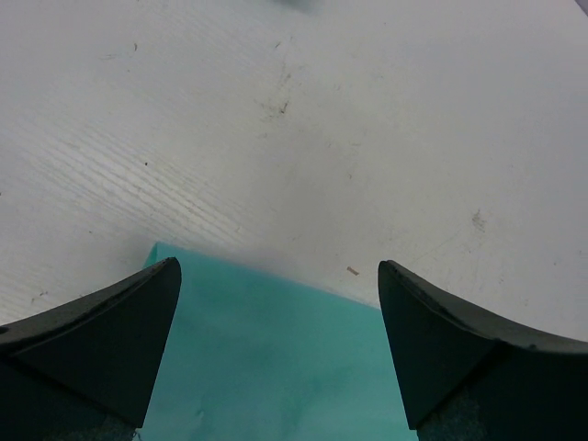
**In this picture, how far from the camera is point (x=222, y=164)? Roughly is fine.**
9 inches.

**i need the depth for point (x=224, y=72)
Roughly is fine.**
9 inches.

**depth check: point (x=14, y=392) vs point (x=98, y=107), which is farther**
Point (x=98, y=107).

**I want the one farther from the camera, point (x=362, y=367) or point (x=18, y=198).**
Point (x=362, y=367).

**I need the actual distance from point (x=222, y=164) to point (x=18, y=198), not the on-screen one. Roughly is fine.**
4 inches.

